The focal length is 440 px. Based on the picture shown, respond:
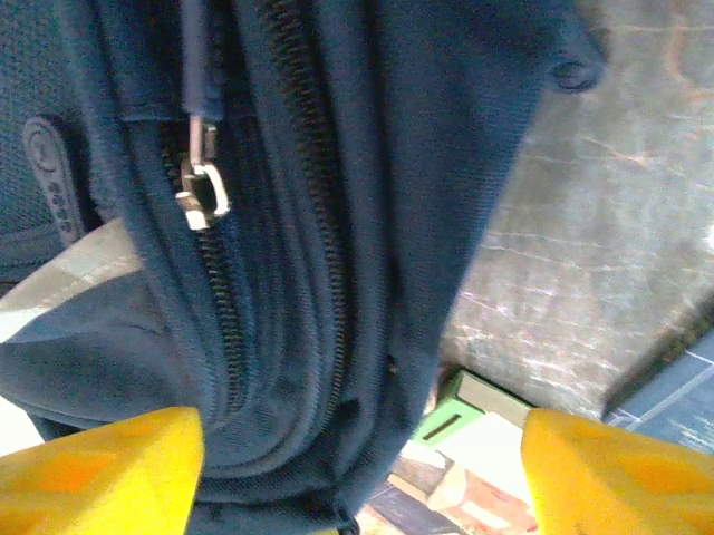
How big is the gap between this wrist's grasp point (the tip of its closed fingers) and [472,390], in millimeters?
142

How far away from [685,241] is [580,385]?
9.1 cm

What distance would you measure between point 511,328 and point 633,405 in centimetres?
5.3

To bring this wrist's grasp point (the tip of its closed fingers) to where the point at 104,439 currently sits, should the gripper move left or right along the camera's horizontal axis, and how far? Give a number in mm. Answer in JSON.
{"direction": "left", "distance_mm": 44}

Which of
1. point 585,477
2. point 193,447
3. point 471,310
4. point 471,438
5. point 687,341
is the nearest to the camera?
point 585,477

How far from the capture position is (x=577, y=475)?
0.07m

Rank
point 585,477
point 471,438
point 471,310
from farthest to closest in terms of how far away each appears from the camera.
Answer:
point 471,438
point 471,310
point 585,477

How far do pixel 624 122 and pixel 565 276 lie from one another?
0.06 meters

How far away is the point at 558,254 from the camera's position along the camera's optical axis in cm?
14.3

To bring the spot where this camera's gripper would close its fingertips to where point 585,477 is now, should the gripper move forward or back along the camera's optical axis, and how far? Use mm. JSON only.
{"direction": "back", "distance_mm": 25}

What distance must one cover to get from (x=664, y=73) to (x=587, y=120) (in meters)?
0.02

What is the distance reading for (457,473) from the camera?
33.2 centimetres

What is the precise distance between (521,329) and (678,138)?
0.10 m

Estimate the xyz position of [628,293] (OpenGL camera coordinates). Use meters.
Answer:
(0.087, -0.010, -0.141)

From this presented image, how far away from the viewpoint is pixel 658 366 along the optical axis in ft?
0.50

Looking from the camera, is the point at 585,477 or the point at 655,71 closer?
the point at 585,477

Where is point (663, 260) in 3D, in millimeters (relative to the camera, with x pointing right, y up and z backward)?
(88, 1, -126)

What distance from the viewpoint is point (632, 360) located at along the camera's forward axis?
0.16 meters

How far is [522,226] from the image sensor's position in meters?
0.14

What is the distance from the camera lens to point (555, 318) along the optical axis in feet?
0.54

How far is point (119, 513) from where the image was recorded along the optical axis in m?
0.06

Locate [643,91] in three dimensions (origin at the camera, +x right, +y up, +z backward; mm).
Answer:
(64, 39, -98)

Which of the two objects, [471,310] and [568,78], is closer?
[568,78]

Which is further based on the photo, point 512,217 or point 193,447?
point 512,217

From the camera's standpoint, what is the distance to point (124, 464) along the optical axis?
2.61 inches

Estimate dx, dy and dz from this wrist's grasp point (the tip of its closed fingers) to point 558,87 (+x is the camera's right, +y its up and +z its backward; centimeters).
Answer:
(4.8, 7.8, -1.2)
